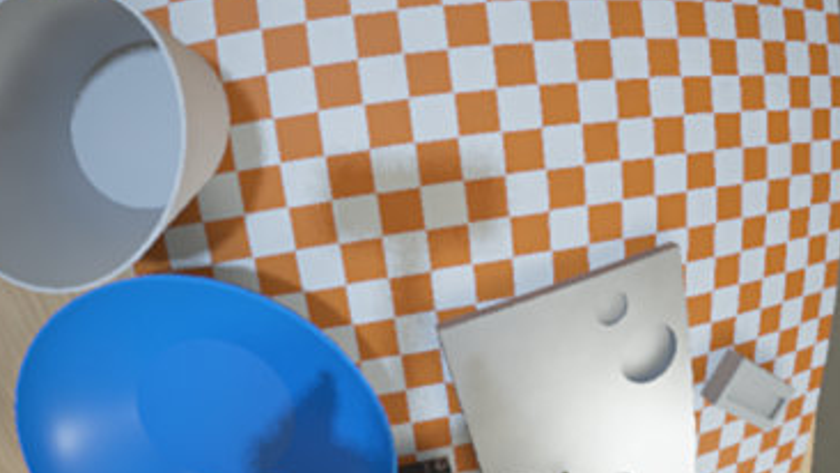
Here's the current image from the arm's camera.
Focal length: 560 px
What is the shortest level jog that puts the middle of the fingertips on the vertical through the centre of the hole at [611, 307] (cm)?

12.1 cm

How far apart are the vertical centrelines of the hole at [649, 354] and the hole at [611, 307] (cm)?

4.0 cm

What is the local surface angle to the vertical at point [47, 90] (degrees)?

4°

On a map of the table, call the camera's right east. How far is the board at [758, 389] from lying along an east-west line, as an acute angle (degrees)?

28°

